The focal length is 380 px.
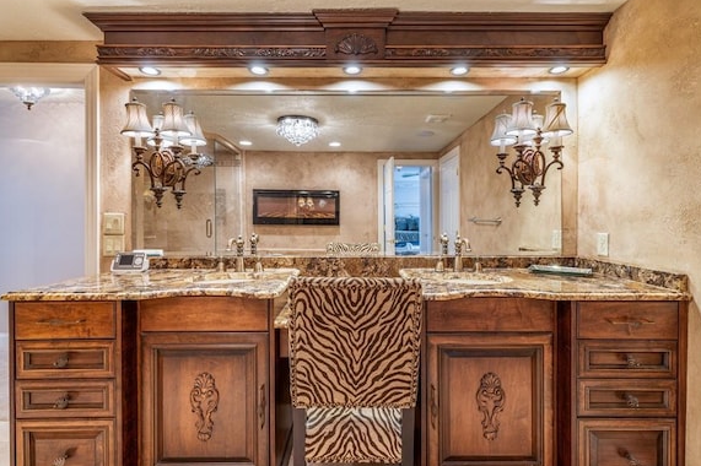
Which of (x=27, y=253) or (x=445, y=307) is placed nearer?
(x=445, y=307)

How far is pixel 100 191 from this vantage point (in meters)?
2.11

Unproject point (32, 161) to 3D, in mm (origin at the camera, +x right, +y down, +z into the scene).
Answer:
(-3090, -697, 3600)

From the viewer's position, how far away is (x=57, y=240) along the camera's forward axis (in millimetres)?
3647

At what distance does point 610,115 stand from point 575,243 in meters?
0.71

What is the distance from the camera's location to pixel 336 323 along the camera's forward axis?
1.32 m

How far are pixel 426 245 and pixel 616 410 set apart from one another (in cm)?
117

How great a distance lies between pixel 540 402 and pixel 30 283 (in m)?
4.45

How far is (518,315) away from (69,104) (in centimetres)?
430

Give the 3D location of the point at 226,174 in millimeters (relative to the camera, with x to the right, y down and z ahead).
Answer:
(-755, -354, 2275)

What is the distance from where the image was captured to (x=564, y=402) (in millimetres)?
1569

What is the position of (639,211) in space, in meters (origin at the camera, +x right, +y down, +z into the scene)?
(1.31, -0.10, 1.75)

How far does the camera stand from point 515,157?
2.26 meters

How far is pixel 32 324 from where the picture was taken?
4.79ft

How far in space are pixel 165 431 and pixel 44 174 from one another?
10.9ft

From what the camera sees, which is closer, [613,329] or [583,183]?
[613,329]

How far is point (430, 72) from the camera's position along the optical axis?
2102 mm

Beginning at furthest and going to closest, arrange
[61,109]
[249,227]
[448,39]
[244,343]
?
[61,109] > [249,227] > [448,39] > [244,343]

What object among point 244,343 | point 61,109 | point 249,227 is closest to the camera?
point 244,343

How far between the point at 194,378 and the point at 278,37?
1.67m

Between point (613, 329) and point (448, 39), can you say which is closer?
point (613, 329)

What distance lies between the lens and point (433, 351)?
157 cm

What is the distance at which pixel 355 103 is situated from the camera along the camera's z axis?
222 centimetres
